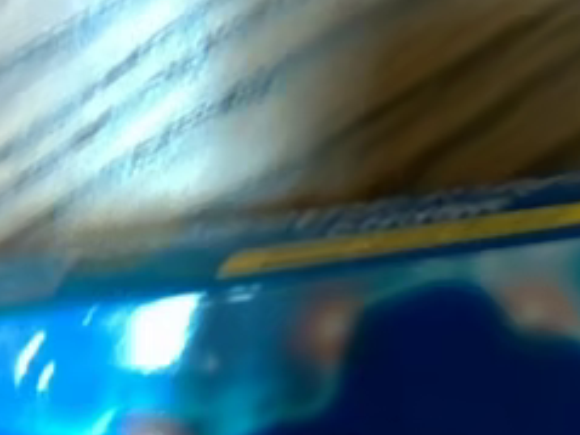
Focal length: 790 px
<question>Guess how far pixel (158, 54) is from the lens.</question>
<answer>3.3in</answer>
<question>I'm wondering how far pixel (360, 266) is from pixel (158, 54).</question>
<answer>1.5in</answer>
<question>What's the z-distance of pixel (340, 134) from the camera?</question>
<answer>3.3in</answer>
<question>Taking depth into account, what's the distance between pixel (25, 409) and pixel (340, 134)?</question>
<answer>1.6in</answer>
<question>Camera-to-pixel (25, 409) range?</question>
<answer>2.5in</answer>
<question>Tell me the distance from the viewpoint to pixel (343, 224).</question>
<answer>3.0in</answer>
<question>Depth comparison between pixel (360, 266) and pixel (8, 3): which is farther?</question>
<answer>pixel (8, 3)</answer>
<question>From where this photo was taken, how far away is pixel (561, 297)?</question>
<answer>2.2in</answer>
